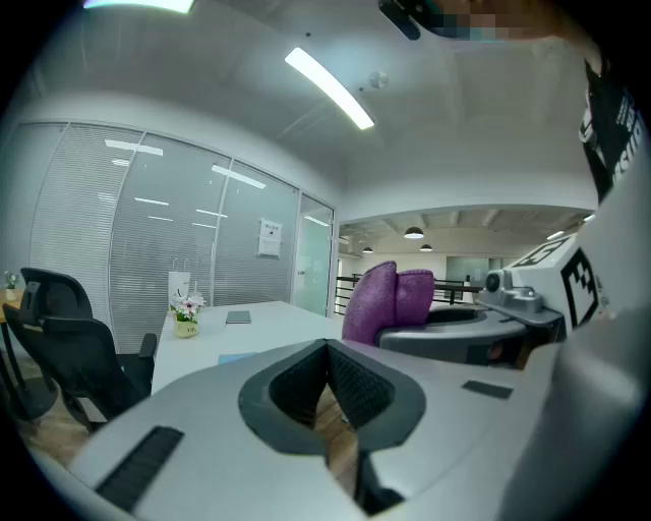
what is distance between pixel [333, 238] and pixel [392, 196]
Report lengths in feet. Around 4.4 feet.
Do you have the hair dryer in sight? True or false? false
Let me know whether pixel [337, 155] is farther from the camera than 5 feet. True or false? true
